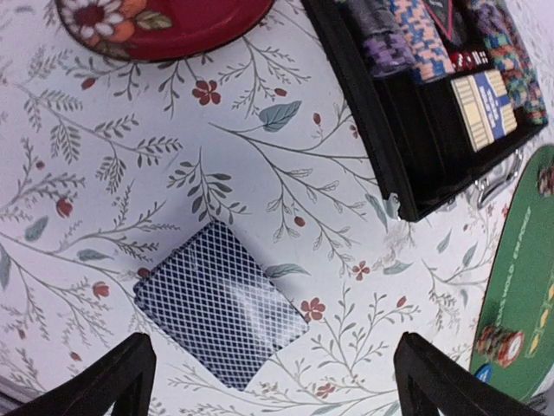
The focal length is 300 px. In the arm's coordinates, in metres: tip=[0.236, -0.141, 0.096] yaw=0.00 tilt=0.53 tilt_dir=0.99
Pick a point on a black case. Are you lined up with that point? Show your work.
Black case: pixel (424, 159)
Spot straight below the gripper: (239, 297)
Error right in the image: about 0.146 m
Error up in the image: about 0.084 m
Image right, in the arm's axes = (cos(yaw), sin(yaw)) = (cos(0.00), sin(0.00)) = (1.000, 0.000)
Image up, in the arm's axes = (-sin(yaw), cos(yaw)) = (0.000, 1.000)
Move = error right * image right + error up * image up = 0.146 * (1.000, 0.000) + 0.084 * (0.000, 1.000) = (0.146, 0.084) m
Target = tip + move = (0.236, -0.141) + (0.146, 0.084) = (0.382, -0.057) m
Distance to move = sqrt(0.146^2 + 0.084^2) = 0.168 m
Lined up (within 0.02 m)? 0.168 >= 0.02, so no
